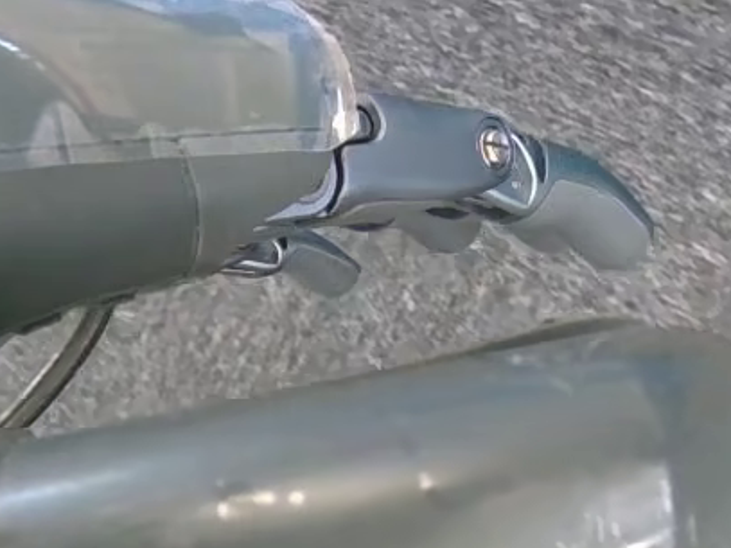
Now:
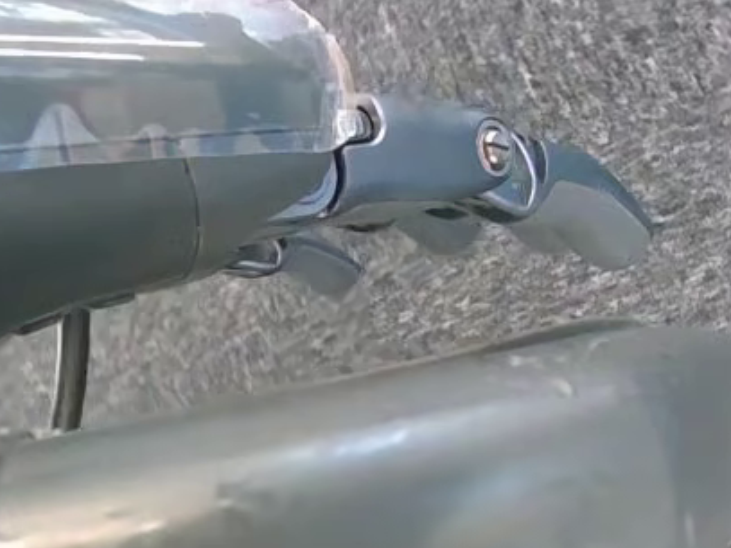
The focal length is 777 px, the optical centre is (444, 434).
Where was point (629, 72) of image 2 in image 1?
out of view
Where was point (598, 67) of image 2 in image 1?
out of view
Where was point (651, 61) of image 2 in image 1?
out of view
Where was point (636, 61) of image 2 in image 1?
out of view
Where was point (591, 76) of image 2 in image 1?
out of view
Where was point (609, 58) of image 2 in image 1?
out of view
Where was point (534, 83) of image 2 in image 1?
out of view
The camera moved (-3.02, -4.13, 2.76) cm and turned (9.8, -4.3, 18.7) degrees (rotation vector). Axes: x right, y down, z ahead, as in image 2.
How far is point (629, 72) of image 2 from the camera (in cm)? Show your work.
In image 1: out of view, so can't triangulate
Depth ≈ 30.4 cm
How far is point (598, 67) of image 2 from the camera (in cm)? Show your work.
In image 1: out of view, so can't triangulate
Depth ≈ 30.9 cm
